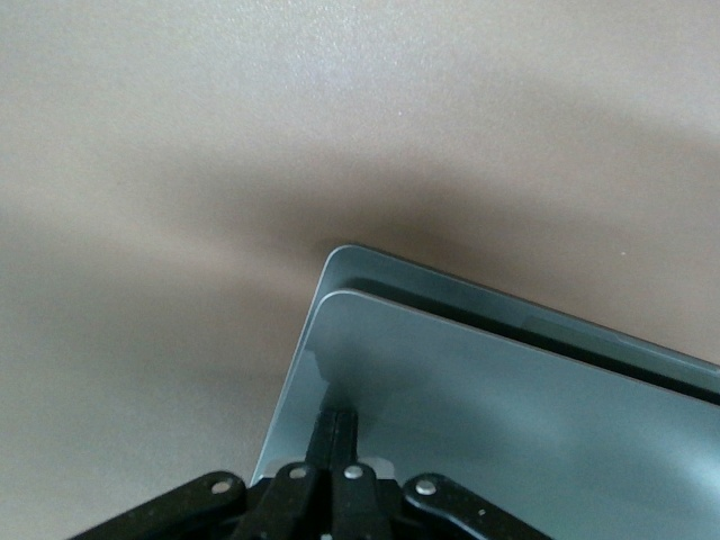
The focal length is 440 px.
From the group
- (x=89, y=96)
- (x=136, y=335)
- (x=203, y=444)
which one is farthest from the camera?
(x=203, y=444)

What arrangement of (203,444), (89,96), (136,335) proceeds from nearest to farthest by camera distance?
(89,96)
(136,335)
(203,444)

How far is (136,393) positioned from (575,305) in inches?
7.68

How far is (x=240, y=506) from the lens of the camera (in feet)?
0.351

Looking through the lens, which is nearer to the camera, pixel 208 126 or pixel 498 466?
pixel 208 126

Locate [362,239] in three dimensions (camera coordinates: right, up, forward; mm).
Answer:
(0, 14, 171)

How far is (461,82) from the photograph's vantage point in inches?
5.98

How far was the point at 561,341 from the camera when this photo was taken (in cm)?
18.4

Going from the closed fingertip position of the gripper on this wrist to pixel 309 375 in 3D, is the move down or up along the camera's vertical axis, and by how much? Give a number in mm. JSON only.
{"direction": "up", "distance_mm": 21}

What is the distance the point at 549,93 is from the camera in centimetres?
15.4

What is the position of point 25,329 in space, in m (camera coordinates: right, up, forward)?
(-0.142, -0.023, 0.181)

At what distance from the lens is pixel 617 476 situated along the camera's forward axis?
0.199 meters

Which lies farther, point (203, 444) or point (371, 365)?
point (203, 444)

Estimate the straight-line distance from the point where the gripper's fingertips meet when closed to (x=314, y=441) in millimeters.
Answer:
28

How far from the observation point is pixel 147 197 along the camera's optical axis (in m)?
0.163

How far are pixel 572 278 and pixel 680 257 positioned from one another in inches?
1.75

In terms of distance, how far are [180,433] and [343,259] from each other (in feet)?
0.380

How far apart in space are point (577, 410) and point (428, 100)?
0.141 m

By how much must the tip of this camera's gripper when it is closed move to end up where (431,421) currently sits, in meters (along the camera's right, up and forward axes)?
(0.039, -0.001, 0.023)

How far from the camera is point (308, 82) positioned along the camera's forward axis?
151 millimetres

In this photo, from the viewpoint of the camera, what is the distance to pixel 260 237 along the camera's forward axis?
17.0 cm

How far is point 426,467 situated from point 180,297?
0.428 ft

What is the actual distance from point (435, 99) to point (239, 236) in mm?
89

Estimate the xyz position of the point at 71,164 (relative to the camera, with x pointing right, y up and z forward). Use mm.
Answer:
(-107, 40, 158)

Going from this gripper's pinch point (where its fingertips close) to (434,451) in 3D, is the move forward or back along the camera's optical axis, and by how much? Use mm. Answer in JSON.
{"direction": "forward", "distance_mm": 28}

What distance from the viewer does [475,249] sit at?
0.174 metres

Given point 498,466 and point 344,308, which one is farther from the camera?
point 498,466
